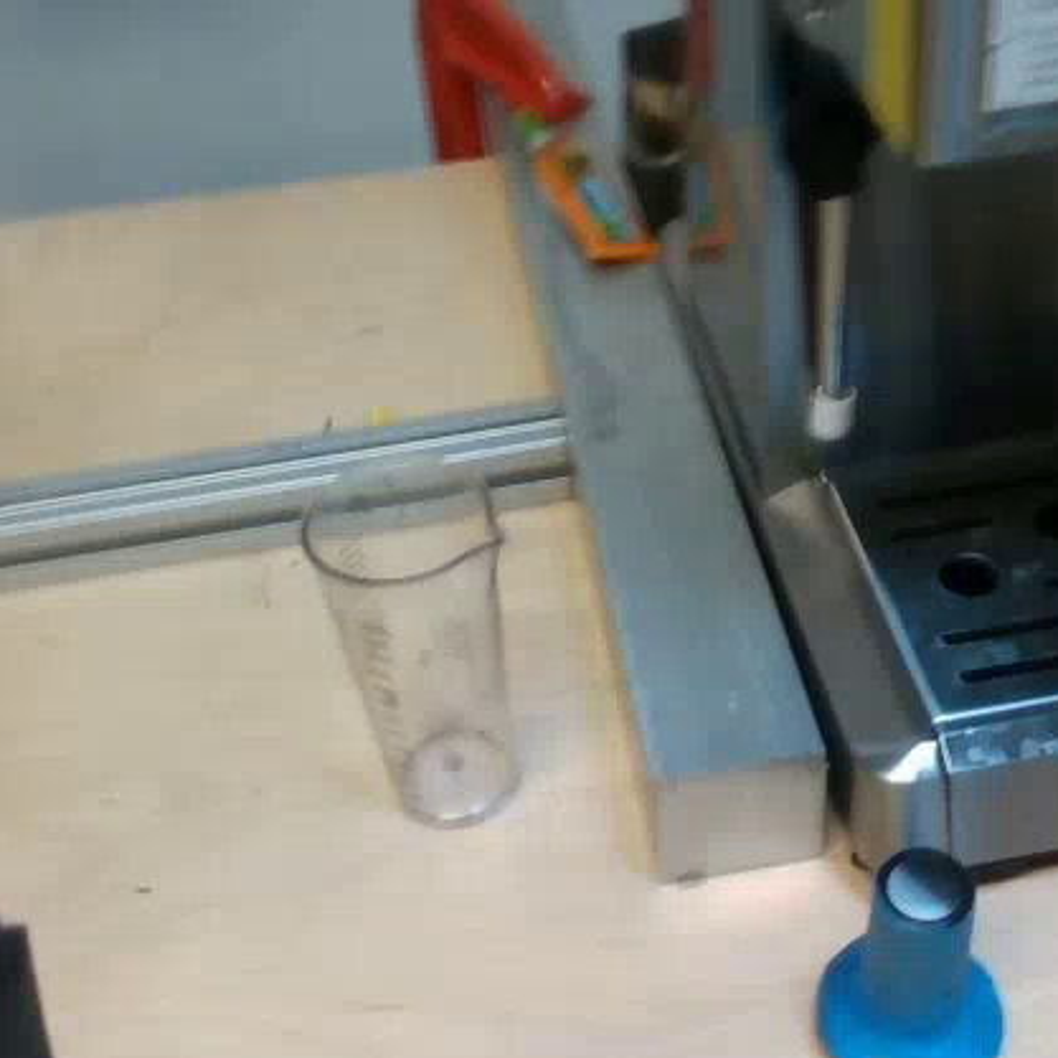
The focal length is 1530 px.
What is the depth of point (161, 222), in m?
0.755
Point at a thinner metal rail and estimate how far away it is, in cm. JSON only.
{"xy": [176, 496], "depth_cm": 56.7}
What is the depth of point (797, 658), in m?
0.467
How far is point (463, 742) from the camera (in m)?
0.458
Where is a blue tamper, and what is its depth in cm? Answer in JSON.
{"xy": [912, 978], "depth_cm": 38.1}
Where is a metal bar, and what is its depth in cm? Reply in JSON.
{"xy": [683, 584], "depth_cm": 48.1}
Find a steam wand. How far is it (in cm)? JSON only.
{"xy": [830, 280], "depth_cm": 44.9}
